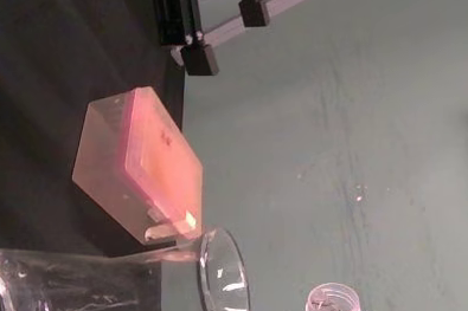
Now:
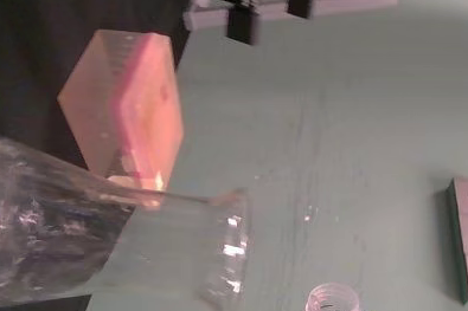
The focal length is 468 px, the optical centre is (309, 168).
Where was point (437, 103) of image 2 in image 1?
[452, 41]
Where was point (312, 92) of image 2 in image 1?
[325, 75]
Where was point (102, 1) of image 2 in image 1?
[84, 76]
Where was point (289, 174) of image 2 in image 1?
[328, 161]
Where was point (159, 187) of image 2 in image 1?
[192, 225]
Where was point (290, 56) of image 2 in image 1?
[293, 47]
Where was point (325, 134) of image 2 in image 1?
[350, 111]
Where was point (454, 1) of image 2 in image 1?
out of view
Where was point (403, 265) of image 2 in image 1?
[467, 212]
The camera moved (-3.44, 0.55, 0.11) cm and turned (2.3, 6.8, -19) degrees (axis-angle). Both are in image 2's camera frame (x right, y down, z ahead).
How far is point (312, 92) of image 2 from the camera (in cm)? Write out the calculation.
Same point in image 1: (325, 75)
Lens distortion: small
With the camera's turn undone = (325, 75) rotated by (-2.3, -6.8, 19) degrees = (297, 95)
Parallax in x = 297 - 312 = -15 px
Pixels from centre = 297 - 309 = -12 px
Depth = (focal length × move right - pixels from centre × move ahead) / parallax = (468 × (-3.44) - (-12) × 0.11) / (-15) = (-1609.92 - (-1.32)) / (-15) = -1608.6 / (-15) = 107.2 cm
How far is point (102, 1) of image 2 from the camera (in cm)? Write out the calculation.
Same point in image 1: (84, 76)
Lens distortion: small
With the camera's turn undone = (84, 76) rotated by (-2.3, -6.8, 19) degrees = (58, 9)
Parallax in x = 58 - 102 = -44 px
Pixels from centre = 58 - 309 = -251 px
Depth = (focal length × move right - pixels from centre × move ahead) / parallax = (468 × (-3.44) - (-251) × 0.11) / (-44) = (-1609.92 - (-27.61)) / (-44) = -1582.31 / (-44) = 36.0 cm
